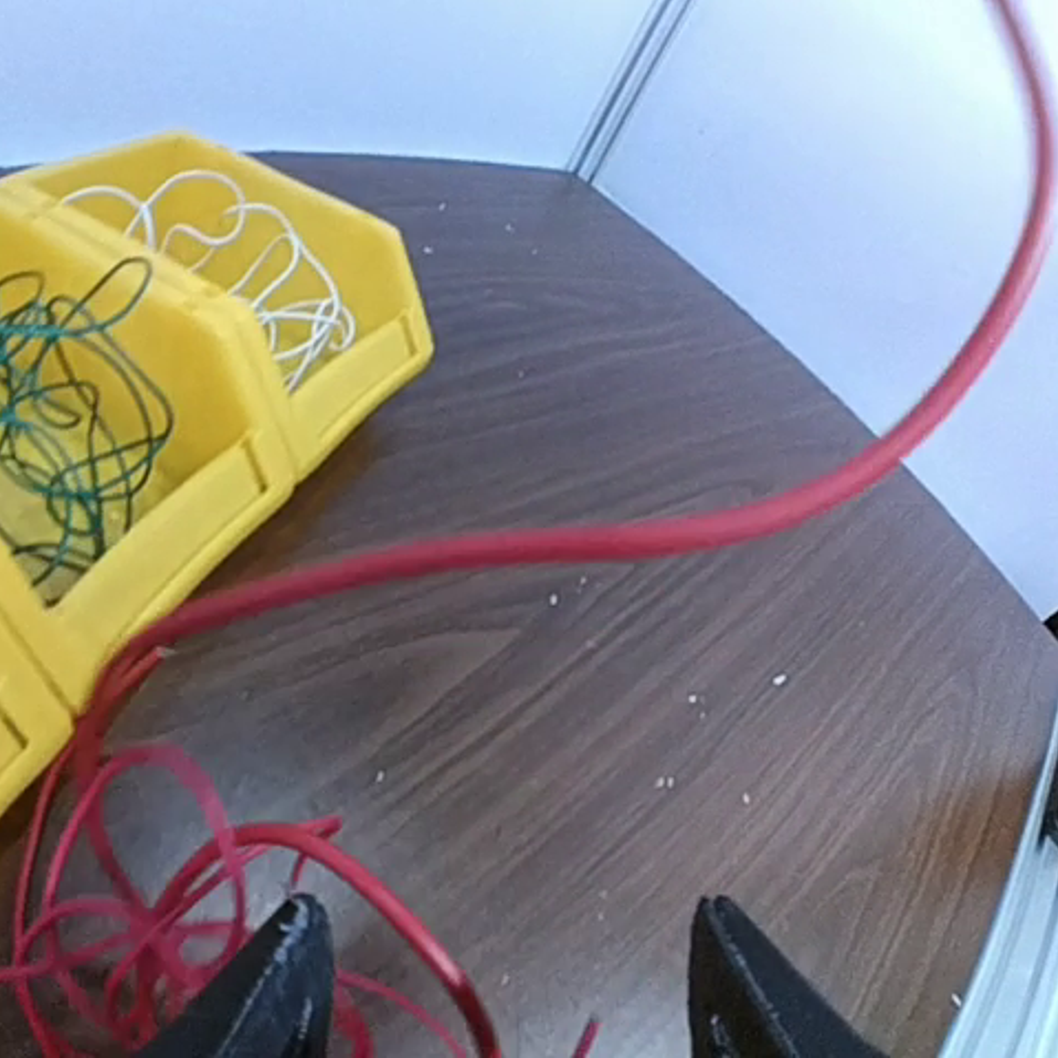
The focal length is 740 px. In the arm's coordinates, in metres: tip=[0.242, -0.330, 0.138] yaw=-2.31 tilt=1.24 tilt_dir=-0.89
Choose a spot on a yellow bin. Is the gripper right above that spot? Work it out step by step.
Yellow bin: pixel (358, 246)
Where the gripper would land: (337, 1030)
Offset right in the picture ≈ -0.055 m, ignoring height (the point only appears right of the landing spot because of the viewpoint)
Offset up in the picture ≈ 0.295 m
Picture right, in the arm's axes = (cos(yaw), sin(yaw)) = (cos(-2.31), sin(-2.31)) = (-0.674, -0.739)
Picture up, in the arm's axes = (-sin(yaw), cos(yaw)) = (0.739, -0.674)
Move = offset right × picture right + offset up × picture up = -0.055 × (-0.674, -0.739) + 0.295 × (0.739, -0.674) = (0.255, -0.158) m
New position = tip + move = (0.242, -0.330) + (0.255, -0.158) = (0.497, -0.488) m
Length of the move = √(0.255² + (-0.158)²) = 0.300 m
Lined up (within 0.02 m)? 0.300 ≥ 0.02, so no
